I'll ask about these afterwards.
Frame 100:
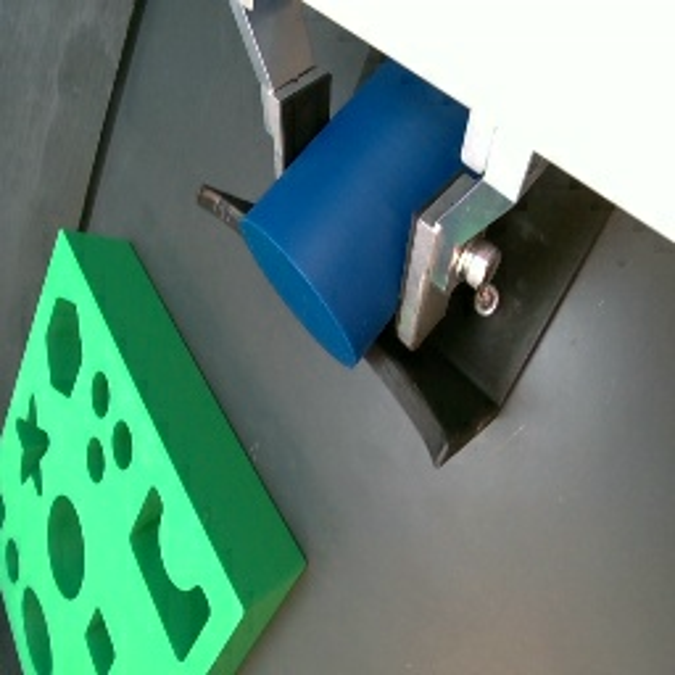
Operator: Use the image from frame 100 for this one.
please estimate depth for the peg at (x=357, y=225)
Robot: 11.9 cm
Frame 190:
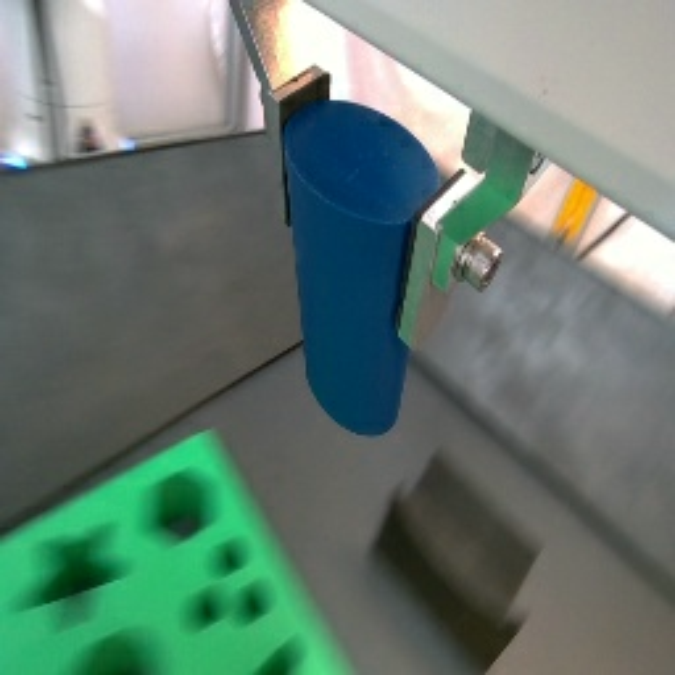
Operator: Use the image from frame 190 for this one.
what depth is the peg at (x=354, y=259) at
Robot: 12.1 cm
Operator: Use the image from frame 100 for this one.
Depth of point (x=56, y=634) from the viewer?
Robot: 28.3 cm
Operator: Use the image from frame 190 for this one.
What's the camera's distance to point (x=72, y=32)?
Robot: 47.1 cm
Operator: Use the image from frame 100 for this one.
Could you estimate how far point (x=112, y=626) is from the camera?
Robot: 24.6 cm
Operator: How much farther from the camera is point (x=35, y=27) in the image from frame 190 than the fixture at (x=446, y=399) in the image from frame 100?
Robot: 31.6 cm
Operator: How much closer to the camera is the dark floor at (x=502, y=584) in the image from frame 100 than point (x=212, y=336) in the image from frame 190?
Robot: 29.0 cm
